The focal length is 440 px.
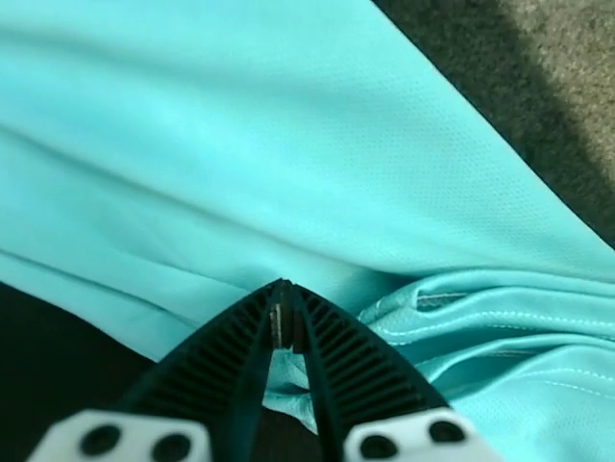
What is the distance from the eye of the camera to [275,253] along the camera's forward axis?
0.17 metres

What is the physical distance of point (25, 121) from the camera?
152 millimetres

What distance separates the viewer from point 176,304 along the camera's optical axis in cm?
17.7

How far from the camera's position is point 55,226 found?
17.0 cm

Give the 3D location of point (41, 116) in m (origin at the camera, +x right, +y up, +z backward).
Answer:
(-0.091, 0.037, -0.152)

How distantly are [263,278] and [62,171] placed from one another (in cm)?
8.6

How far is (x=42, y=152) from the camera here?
0.529 ft

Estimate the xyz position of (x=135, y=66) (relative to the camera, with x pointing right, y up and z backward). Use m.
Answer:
(-0.056, 0.053, -0.147)

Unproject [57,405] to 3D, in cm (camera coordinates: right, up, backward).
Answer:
(-9.5, -7.0, -17.0)

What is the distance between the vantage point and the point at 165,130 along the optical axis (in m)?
0.15

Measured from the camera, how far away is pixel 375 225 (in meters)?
0.17

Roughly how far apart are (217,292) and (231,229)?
0.03m

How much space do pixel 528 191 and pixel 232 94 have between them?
11.1 cm

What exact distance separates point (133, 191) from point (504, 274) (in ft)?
0.49

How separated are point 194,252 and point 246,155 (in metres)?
0.05

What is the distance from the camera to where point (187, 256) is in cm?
17.5

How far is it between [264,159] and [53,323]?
9.9 cm

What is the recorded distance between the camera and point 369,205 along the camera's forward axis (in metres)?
0.16
